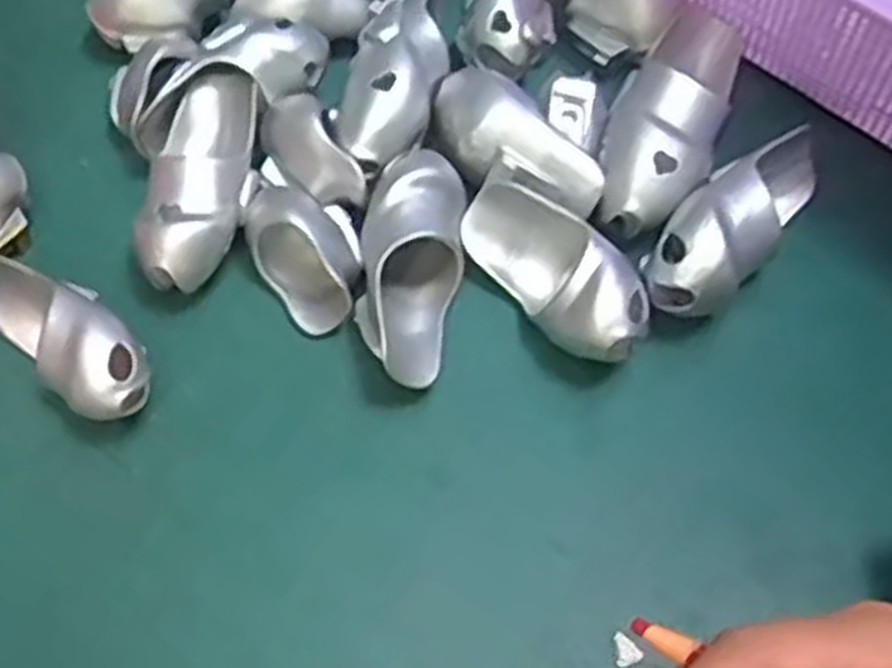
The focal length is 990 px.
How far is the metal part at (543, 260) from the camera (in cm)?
36.3
